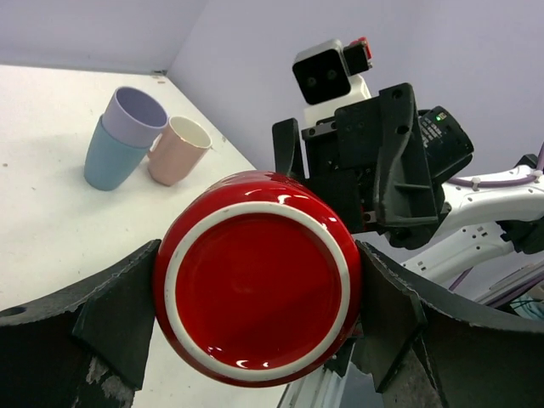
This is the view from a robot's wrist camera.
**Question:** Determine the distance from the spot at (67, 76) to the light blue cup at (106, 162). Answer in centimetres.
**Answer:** 30.4 centimeters.

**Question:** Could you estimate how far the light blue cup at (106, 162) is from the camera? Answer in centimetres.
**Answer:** 47.0 centimeters.

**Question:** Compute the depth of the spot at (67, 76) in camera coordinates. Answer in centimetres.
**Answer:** 63.8 centimeters.

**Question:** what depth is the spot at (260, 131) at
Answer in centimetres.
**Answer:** 91.8 centimeters.

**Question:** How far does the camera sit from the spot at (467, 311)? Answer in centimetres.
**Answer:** 7.0 centimeters.

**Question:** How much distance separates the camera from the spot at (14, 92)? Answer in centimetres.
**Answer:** 52.6 centimeters.

